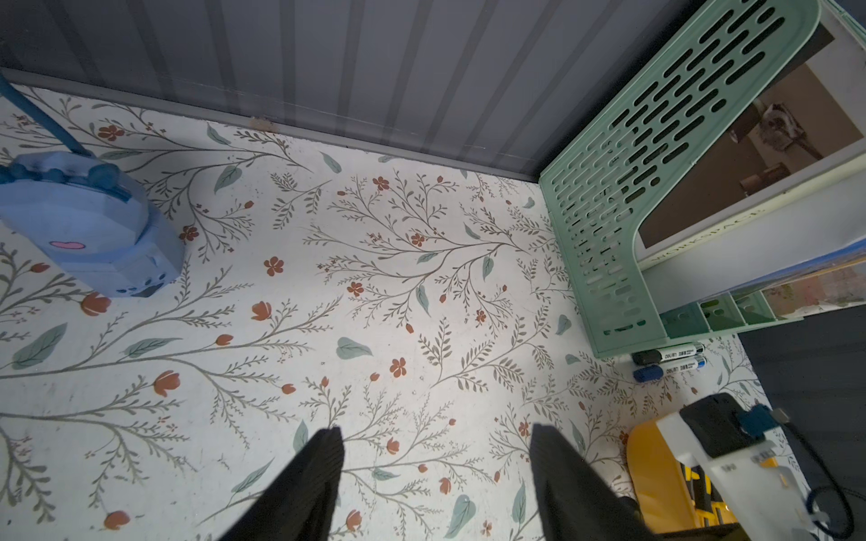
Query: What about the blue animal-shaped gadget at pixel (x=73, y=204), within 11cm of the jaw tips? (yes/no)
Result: No.
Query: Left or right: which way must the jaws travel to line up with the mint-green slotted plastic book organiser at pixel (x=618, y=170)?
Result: Right, that's it.
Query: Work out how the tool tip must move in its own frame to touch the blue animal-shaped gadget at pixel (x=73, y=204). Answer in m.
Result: The gripper should go 0.181m left, 0.047m up and 0.089m forward.
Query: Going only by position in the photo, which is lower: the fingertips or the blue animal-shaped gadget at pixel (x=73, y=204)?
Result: The fingertips are lower in the photo.
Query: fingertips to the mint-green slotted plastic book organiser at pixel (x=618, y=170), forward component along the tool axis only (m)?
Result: 0.292m forward.
